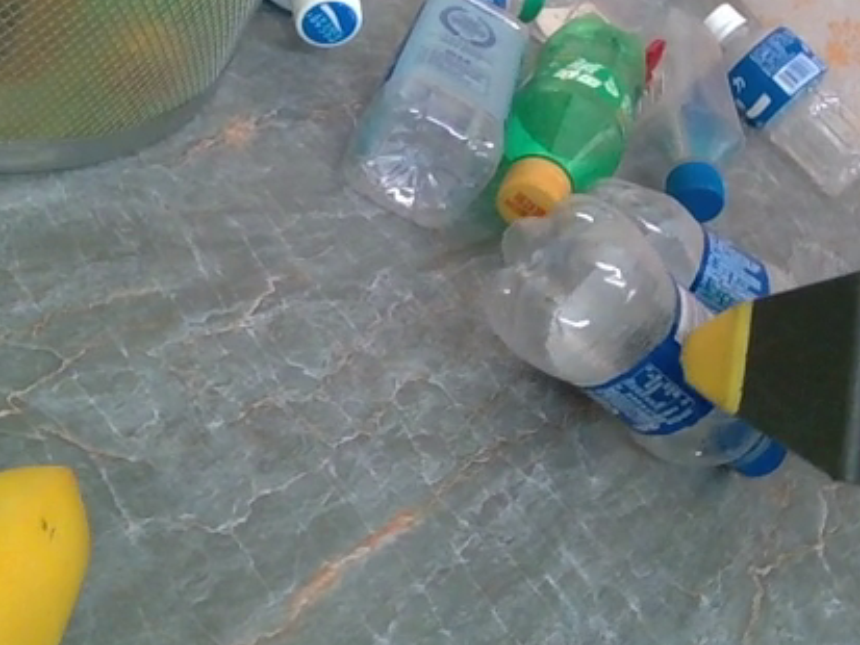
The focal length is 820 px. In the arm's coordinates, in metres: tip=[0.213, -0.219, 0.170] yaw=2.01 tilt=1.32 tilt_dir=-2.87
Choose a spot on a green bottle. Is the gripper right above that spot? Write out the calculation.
Green bottle: pixel (573, 109)
Where the gripper would land: below the picture
Error right in the picture ≈ 0.111 m
Error up in the picture ≈ 0.263 m
Picture right, in the arm's axes = (cos(yaw), sin(yaw)) = (cos(2.01), sin(2.01)) = (-0.425, 0.905)
Picture up, in the arm's axes = (-sin(yaw), cos(yaw)) = (-0.905, -0.425)
Move = error right × picture right + error up × picture up = 0.111 × (-0.425, 0.905) + 0.263 × (-0.905, -0.425) = (-0.285, -0.011) m
New position = tip + move = (0.213, -0.219) + (-0.285, -0.011) = (-0.072, -0.230) m
Length of the move = √((-0.285)² + (-0.011)²) = 0.285 m
Lined up (within 0.02 m)? 0.285 ≥ 0.02, so no
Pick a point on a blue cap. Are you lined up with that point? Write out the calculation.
Blue cap: pixel (694, 182)
Where the gripper would land: below the picture
Error right in the picture ≈ 0.202 m
Error up in the picture ≈ 0.279 m
Picture right, in the arm's axes = (cos(yaw), sin(yaw)) = (cos(2.01), sin(2.01)) = (-0.425, 0.905)
Picture up, in the arm's axes = (-sin(yaw), cos(yaw)) = (-0.905, -0.425)
Move = error right × picture right + error up × picture up = 0.202 × (-0.425, 0.905) + 0.279 × (-0.905, -0.425) = (-0.338, 0.064) m
New position = tip + move = (0.213, -0.219) + (-0.338, 0.064) = (-0.125, -0.155) m
Length of the move = √((-0.338)² + 0.064²) = 0.344 m
Lined up (within 0.02 m)? 0.344 ≥ 0.02, so no
